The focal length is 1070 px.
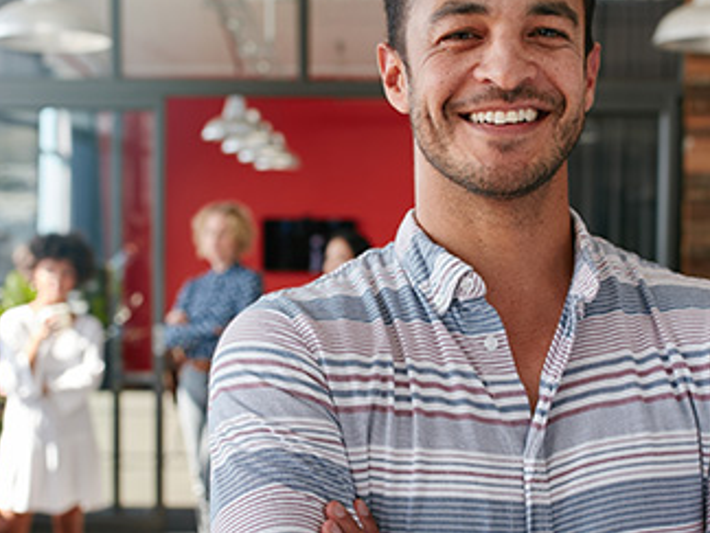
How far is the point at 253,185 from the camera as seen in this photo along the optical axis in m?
10.1

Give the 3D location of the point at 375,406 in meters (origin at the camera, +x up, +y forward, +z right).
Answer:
(-0.16, 1.19, 0.02)

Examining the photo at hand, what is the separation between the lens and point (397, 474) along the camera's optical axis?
3.82ft

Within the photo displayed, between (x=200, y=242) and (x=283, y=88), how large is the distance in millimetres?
1087

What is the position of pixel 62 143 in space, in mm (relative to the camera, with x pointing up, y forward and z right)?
(667, 5897, -1589)

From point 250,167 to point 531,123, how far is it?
900 cm

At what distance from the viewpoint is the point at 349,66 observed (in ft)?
18.9

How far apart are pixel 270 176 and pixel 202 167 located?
655 millimetres

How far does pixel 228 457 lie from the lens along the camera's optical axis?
46.7 inches

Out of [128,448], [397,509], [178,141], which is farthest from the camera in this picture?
[178,141]

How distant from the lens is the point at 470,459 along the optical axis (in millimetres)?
1165

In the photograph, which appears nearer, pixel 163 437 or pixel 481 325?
pixel 481 325

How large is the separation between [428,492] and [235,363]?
264mm

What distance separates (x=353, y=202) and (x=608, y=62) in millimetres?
4699

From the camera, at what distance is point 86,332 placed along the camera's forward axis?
4.24 m

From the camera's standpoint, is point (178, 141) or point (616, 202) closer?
point (616, 202)

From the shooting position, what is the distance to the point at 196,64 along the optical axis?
19.0 feet

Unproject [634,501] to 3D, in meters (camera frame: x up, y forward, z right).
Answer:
(-0.26, 1.19, 0.31)

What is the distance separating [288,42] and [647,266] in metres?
4.57

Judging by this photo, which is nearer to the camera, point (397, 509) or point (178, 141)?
point (397, 509)

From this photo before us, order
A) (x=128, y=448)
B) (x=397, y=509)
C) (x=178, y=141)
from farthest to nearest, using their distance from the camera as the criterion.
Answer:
(x=178, y=141) → (x=128, y=448) → (x=397, y=509)

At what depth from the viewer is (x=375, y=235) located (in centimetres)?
987

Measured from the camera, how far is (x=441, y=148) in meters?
1.26
